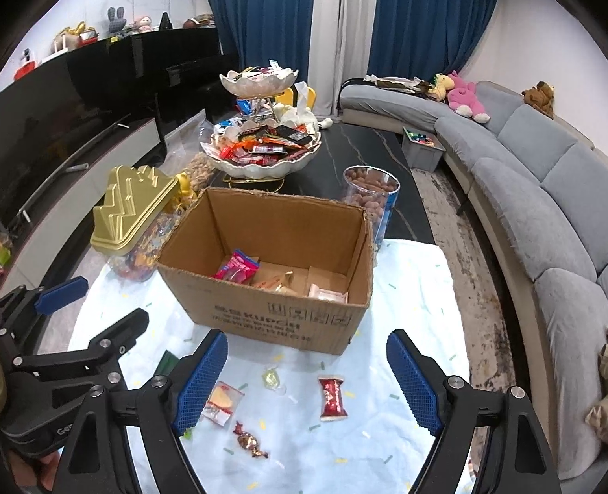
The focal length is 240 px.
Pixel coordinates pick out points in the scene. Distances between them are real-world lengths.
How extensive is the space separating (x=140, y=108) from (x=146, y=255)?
166.9 centimetres

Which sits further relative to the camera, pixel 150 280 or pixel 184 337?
pixel 150 280

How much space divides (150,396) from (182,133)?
2.052 feet

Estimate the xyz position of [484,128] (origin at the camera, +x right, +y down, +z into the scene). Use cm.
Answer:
(150.8, -104.2, 144.0)

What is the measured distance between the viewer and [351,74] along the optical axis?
200.8cm

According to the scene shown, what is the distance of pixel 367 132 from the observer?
0.915m

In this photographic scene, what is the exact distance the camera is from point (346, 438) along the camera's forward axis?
0.236 metres

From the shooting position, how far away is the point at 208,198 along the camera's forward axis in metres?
0.335

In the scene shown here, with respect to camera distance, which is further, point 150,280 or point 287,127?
point 287,127

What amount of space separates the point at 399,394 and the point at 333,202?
0.281 meters

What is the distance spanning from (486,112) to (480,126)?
0.198m

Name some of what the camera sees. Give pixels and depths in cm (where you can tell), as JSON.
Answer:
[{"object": "grey sofa", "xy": [540, 214]}, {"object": "open cardboard box", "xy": [272, 312], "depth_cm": 24.4}, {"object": "red candy", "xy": [333, 399], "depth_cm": 26.0}, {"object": "bronze twisted candy", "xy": [250, 444], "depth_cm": 21.8}]

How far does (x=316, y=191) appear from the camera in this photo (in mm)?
590

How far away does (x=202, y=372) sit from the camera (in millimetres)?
83

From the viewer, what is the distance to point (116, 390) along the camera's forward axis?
0.068 m

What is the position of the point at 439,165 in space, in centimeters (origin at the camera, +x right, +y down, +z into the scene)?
(102.6, -64.0, 157.4)

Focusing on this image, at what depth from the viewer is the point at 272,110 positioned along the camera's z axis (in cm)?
82.1

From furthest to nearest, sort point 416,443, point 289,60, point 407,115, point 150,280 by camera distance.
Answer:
point 289,60 > point 407,115 > point 150,280 > point 416,443
